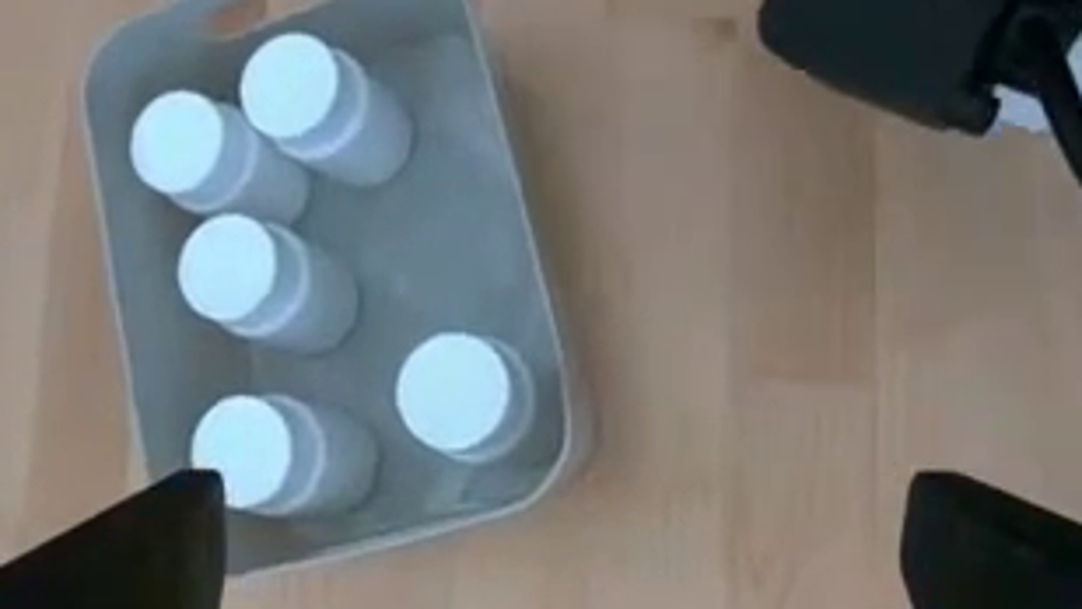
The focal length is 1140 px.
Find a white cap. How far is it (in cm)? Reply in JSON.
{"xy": [463, 376], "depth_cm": 34.1}
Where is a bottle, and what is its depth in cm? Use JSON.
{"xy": [323, 110], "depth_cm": 37.4}
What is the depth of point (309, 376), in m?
0.44
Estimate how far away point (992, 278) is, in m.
0.37
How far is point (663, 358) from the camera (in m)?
0.40
